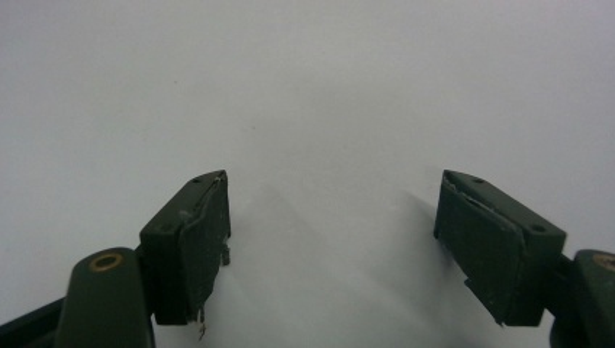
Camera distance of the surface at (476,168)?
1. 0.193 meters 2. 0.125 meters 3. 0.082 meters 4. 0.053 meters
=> 2. 0.125 meters
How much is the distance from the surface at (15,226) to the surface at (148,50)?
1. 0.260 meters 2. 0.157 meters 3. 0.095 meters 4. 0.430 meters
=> 3. 0.095 meters
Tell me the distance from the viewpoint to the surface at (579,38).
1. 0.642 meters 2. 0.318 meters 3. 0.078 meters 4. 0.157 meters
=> 4. 0.157 meters
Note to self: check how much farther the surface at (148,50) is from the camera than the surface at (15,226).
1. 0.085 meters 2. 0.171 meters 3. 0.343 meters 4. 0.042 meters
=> 4. 0.042 meters
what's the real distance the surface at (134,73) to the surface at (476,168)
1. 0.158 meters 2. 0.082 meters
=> 1. 0.158 meters
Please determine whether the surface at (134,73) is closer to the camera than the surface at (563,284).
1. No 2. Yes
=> 1. No
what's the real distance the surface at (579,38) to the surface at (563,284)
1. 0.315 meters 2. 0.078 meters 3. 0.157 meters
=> 3. 0.157 meters
